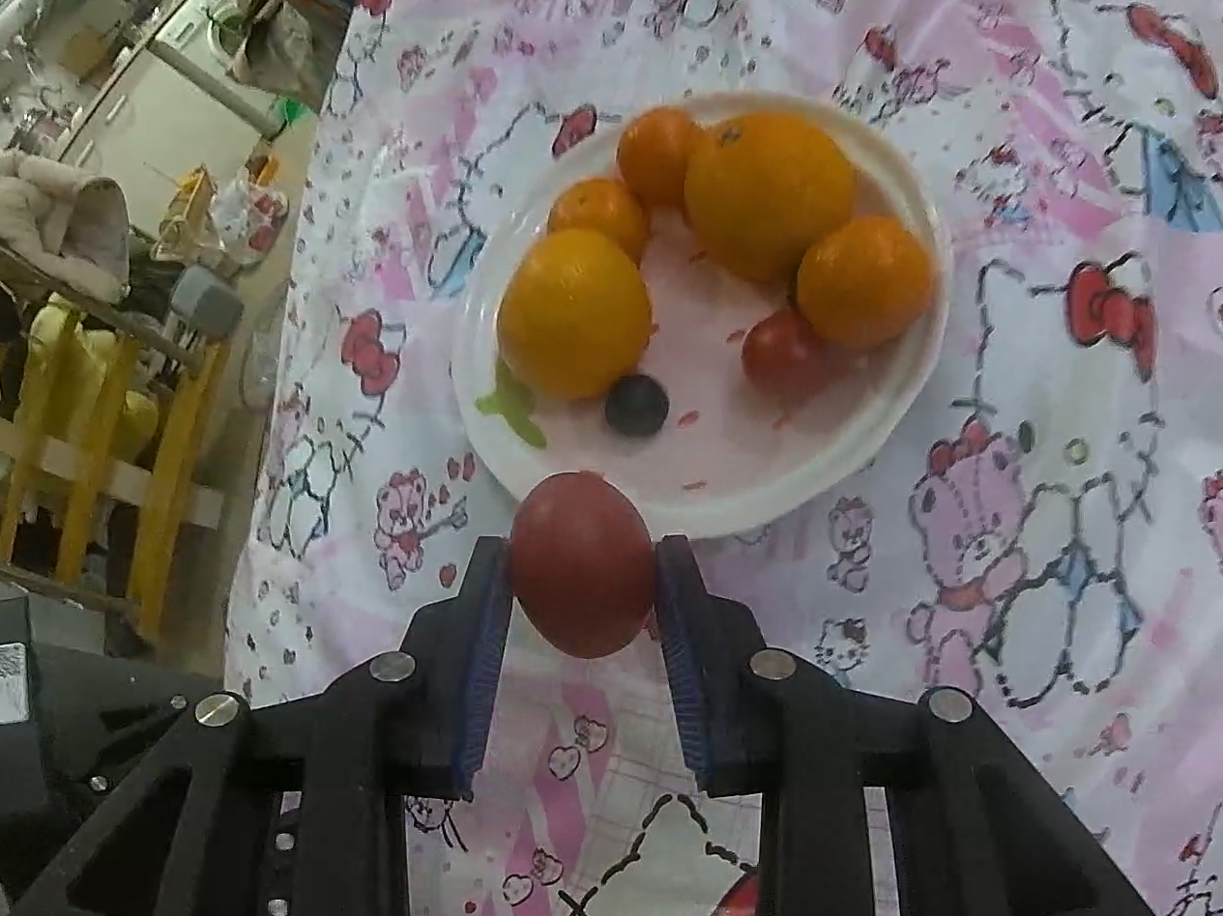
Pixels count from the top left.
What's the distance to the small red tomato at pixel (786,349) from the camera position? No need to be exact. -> Close to 18cm.
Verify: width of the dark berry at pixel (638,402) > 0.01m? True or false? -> true
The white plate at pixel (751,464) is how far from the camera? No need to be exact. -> The white plate at pixel (751,464) sits about 19cm away.
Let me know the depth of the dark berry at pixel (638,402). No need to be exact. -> 21cm from the camera.
